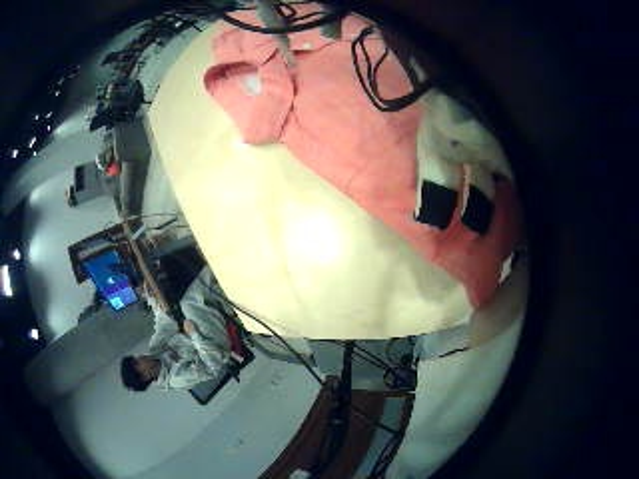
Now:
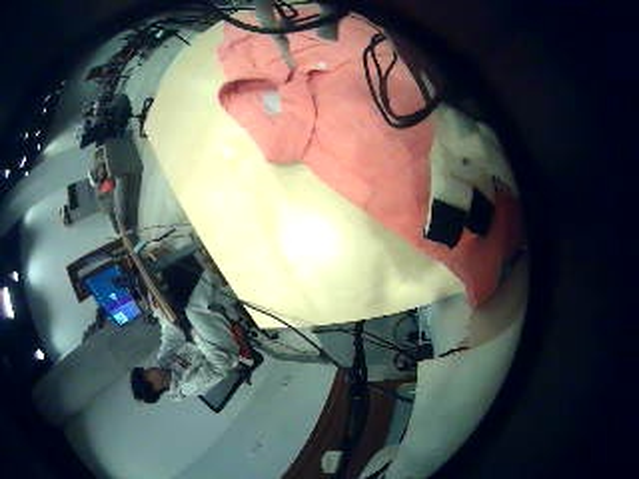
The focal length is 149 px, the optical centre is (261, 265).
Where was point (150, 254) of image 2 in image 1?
[152, 241]
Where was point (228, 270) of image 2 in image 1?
[221, 269]
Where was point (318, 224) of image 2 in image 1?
[318, 233]
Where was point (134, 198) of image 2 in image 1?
[140, 184]
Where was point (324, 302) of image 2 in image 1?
[316, 317]
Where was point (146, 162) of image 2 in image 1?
[153, 147]
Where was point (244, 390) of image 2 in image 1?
[232, 386]
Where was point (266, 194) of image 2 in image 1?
[263, 193]
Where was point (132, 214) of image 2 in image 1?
[137, 199]
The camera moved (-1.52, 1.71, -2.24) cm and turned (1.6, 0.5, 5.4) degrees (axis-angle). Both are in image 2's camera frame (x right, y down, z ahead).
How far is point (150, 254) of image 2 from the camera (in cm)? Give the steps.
In image 1: (152, 241)
Lens distortion: too large to triangulate
Depth ≈ 222.5 cm
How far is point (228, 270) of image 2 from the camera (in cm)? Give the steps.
In image 1: (221, 269)
Lens distortion: small
With the camera's turn undone = (221, 269) rotated by (-1.6, -0.5, -5.4) degrees = (220, 277)
Disparity in x = 220 - 228 = -8 px, too small to triangulate
Depth ≈ 36.1 cm
